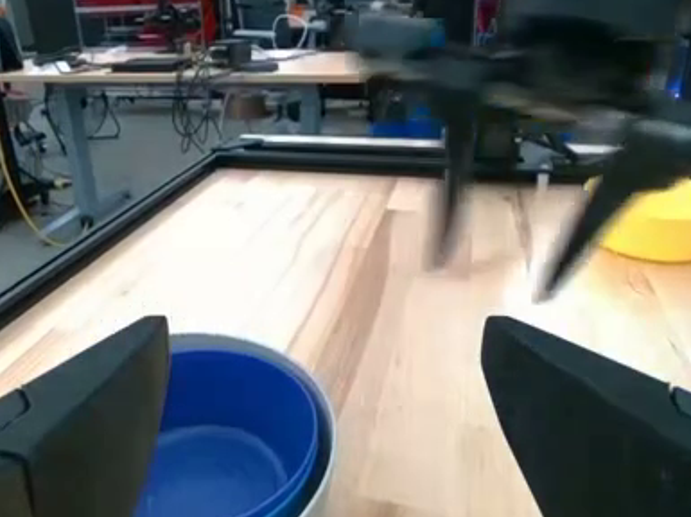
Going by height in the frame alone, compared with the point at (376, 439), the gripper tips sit higher.
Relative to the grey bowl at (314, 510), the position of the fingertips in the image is higher.
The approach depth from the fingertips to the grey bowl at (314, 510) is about 3 in.
